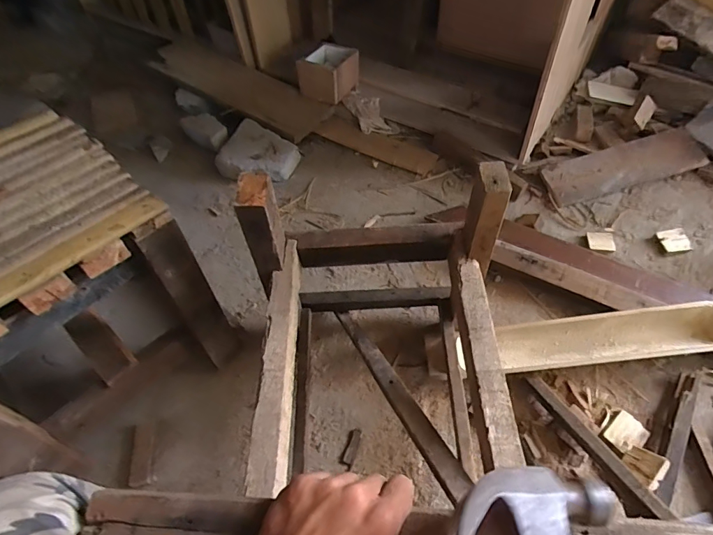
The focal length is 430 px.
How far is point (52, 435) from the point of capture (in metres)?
0.693

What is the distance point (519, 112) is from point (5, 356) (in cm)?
124.2

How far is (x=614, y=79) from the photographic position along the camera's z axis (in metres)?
1.265

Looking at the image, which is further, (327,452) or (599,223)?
(599,223)

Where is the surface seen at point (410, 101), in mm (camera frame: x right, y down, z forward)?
(169, -510, 1300)

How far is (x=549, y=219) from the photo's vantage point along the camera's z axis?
1029 millimetres

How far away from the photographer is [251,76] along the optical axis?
1450 millimetres

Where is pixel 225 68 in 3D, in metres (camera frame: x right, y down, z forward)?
(-0.446, -0.682, 1.480)

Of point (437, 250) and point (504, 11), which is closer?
point (437, 250)

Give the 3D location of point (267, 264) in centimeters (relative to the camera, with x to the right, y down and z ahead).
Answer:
(-13.2, -0.5, 63.8)

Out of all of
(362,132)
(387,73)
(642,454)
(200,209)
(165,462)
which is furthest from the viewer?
(387,73)

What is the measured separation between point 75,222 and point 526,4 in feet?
4.078

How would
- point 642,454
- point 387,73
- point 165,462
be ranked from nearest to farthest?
point 642,454, point 165,462, point 387,73

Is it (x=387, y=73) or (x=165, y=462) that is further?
(x=387, y=73)

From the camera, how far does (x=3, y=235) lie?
1.913 feet

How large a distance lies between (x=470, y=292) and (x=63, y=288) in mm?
537

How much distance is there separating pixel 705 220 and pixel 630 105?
1.289 feet

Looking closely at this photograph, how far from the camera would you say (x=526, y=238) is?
0.994 meters

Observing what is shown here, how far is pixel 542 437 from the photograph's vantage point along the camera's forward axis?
757mm

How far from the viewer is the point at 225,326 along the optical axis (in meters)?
0.825

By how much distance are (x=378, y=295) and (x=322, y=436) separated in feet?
0.940

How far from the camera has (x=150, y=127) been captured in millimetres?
1375

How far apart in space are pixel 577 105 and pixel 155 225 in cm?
121.5
